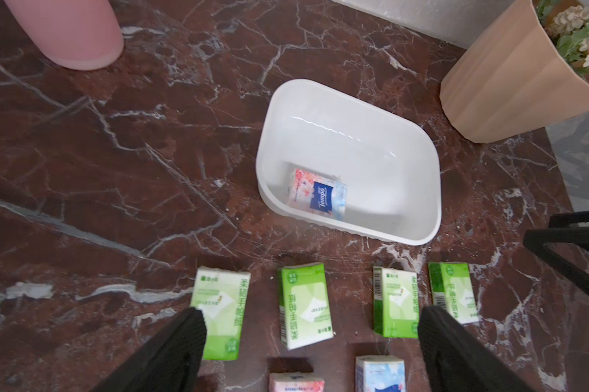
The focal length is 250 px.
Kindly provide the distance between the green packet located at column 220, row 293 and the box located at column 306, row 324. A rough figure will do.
0.09 m

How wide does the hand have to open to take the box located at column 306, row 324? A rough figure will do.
0.05 m

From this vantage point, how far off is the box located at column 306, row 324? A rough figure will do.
0.26 m

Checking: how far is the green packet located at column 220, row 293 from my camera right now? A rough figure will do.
0.24 m

